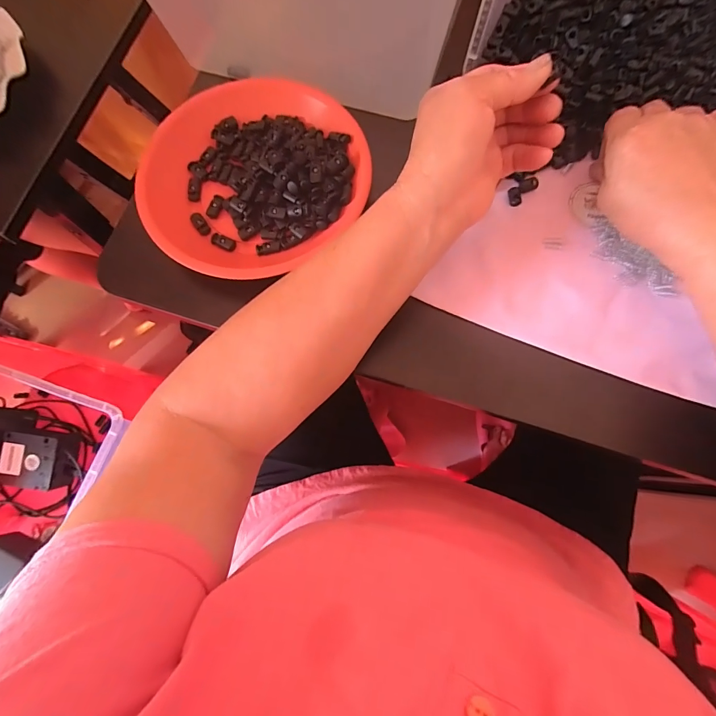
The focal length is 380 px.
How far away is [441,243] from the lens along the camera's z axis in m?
0.254

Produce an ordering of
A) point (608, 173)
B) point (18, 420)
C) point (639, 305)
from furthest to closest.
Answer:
point (18, 420) → point (639, 305) → point (608, 173)

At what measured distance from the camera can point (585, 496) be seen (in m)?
0.492

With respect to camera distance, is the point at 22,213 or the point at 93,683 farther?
the point at 22,213

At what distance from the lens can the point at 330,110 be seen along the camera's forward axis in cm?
33.2

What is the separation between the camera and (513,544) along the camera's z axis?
298 mm

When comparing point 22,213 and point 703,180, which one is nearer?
point 703,180

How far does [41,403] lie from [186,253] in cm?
47.7

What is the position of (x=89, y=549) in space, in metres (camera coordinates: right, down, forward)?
(-0.124, 0.088, 0.175)

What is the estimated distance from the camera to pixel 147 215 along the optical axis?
0.315 meters

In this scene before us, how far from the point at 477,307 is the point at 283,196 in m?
0.188

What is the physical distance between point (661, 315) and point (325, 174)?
296mm

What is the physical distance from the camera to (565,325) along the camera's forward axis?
0.995ft

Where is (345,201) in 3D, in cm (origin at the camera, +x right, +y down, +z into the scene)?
(-1.1, -13.1, 31.8)

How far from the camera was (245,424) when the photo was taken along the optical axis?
251mm

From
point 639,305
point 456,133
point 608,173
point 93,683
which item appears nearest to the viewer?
point 93,683

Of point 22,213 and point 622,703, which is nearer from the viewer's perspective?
point 622,703

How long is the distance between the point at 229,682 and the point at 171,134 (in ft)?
1.267

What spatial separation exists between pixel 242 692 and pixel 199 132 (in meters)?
0.398

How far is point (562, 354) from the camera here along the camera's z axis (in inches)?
11.69

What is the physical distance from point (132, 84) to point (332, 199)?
0.425 m

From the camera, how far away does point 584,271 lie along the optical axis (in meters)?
0.315

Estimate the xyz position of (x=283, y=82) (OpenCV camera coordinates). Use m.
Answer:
(-0.064, -0.239, 0.330)
